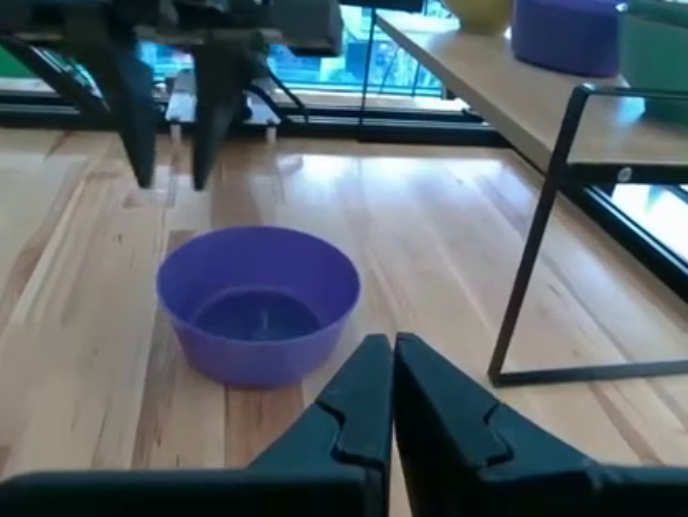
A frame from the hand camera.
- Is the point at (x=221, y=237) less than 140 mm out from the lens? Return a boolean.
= False
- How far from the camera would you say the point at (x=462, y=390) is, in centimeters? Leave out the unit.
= 7.7
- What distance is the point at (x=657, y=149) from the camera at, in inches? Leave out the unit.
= 11.0
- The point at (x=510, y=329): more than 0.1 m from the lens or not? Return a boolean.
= True
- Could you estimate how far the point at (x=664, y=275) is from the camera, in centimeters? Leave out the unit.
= 45.1
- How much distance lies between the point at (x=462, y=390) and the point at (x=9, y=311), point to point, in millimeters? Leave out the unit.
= 345
